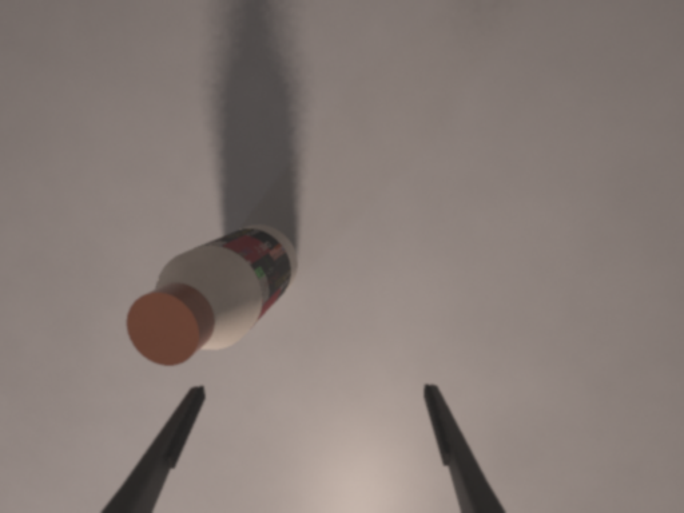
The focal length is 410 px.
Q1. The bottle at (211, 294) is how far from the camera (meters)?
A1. 0.170 m

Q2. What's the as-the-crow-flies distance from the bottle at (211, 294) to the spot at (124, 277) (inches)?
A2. 5.7 in

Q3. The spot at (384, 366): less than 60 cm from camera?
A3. yes

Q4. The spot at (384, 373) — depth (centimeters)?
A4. 26.5 cm

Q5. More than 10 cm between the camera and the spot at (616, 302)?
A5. yes

